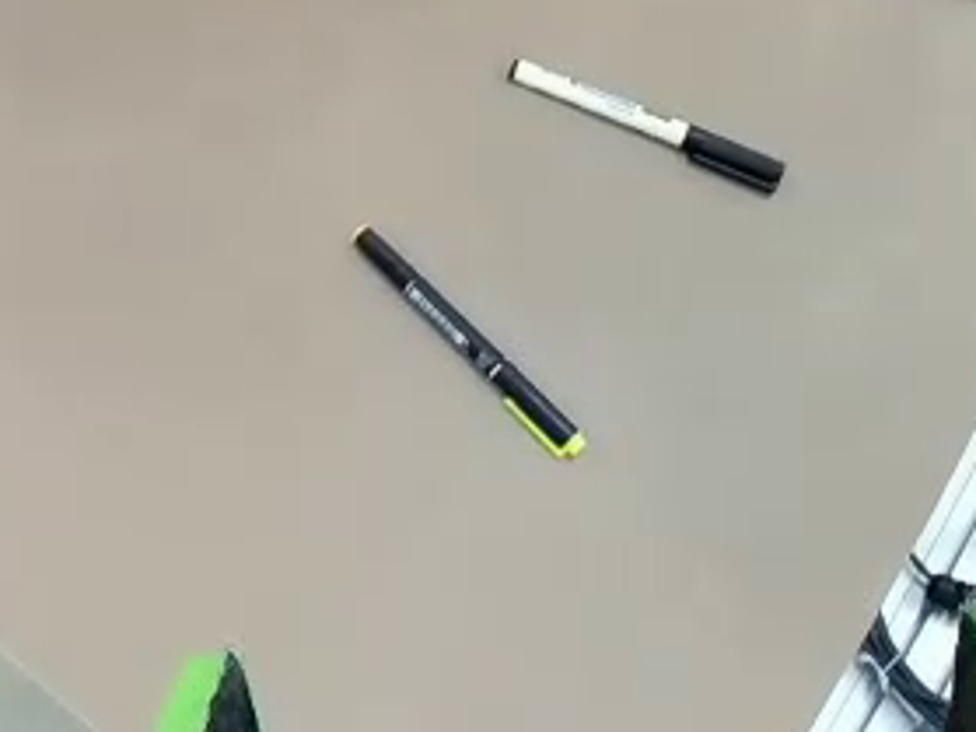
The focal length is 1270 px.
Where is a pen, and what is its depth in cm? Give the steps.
Pixel: (467, 341)
Endpoints: (357, 233), (577, 454)
Size in pixels = sqrt((577 - 357)^2 + (454 - 233)^2) = 312 px
True size: about 13.3 cm
Depth = focal length * true size / size in pixels = 1270 * 13.3 / 312 = 54.1 cm
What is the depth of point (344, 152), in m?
0.56
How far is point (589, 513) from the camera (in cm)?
51.5
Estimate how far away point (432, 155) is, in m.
0.57
